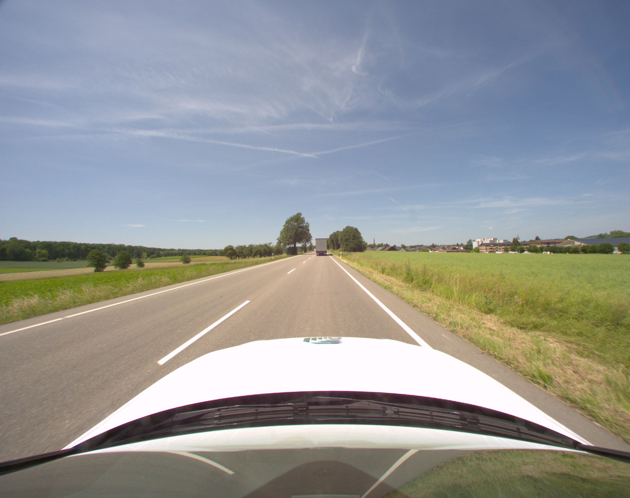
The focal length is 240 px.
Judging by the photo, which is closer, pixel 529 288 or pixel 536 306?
pixel 536 306

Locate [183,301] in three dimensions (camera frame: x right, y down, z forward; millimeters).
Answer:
(-4137, 1618, 7151)

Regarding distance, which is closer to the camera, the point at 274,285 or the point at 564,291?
the point at 564,291

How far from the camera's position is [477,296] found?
6.96 meters

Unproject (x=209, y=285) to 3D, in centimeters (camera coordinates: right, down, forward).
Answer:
(-486, 166, 1043)

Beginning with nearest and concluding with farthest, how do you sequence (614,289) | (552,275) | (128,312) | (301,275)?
(128,312), (614,289), (552,275), (301,275)

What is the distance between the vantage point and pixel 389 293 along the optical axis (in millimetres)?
7938

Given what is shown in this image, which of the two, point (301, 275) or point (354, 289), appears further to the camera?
point (301, 275)

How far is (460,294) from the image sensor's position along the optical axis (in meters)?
7.67

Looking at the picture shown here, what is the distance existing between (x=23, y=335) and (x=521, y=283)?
1312 centimetres

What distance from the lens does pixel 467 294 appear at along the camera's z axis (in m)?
7.62

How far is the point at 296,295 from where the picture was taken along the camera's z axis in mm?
7822

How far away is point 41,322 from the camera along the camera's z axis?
5226 mm

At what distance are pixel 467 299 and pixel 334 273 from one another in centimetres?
856

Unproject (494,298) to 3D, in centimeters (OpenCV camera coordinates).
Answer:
(498, 143, 668)

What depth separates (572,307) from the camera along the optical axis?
5.90 meters

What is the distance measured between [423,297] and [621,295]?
14.7 ft

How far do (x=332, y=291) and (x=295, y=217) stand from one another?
6736 cm

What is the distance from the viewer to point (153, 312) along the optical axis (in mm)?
5998

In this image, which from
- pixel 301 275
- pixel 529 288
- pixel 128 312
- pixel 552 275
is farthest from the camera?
pixel 301 275

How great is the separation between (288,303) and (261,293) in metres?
1.94

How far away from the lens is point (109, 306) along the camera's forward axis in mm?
6687

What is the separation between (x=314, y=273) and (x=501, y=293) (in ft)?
32.9
